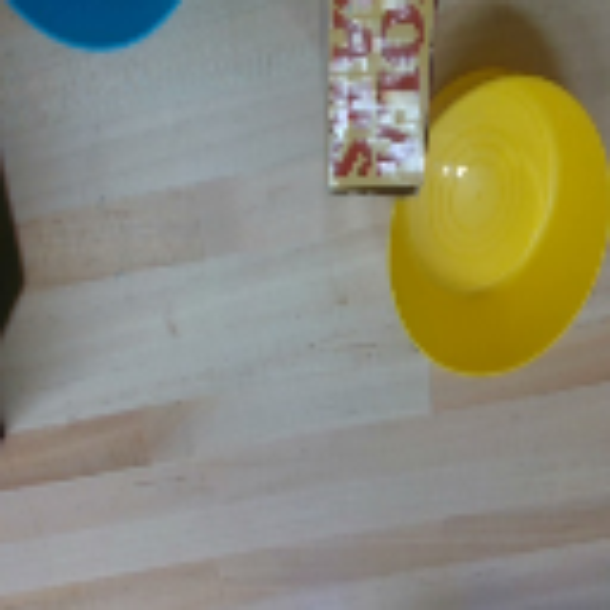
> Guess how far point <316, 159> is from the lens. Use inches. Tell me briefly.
Point <316, 159> is at a depth of 13.6 inches.
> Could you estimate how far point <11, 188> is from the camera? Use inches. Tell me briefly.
The camera is separated from point <11, 188> by 13.7 inches.
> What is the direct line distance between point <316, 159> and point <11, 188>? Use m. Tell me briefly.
The actual distance between point <316, 159> and point <11, 188> is close to 0.179 metres.
